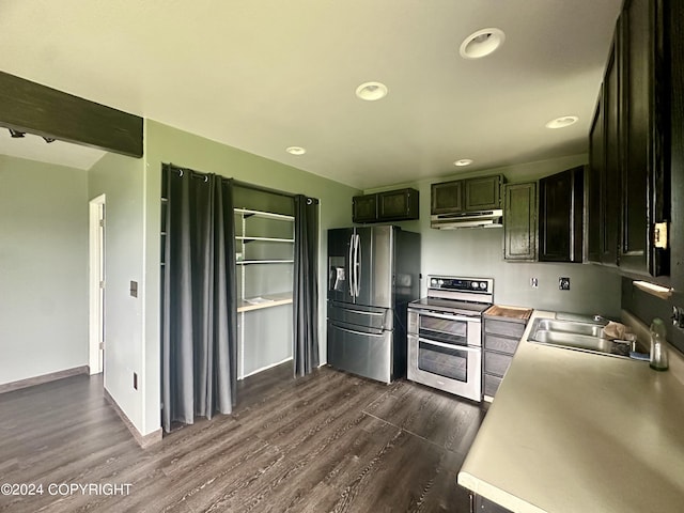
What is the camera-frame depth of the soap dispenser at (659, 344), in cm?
145.3
